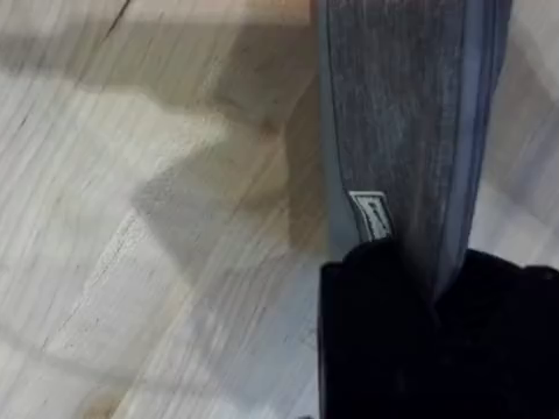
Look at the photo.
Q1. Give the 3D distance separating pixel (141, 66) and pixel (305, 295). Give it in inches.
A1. approximately 5.8 in

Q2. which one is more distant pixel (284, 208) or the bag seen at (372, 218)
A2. pixel (284, 208)

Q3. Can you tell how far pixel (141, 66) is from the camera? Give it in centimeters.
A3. approximately 20.6 cm

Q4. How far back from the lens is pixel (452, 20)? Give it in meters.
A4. approximately 0.144 m

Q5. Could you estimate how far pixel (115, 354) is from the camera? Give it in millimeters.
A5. approximately 228 mm

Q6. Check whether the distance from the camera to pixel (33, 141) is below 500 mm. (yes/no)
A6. yes

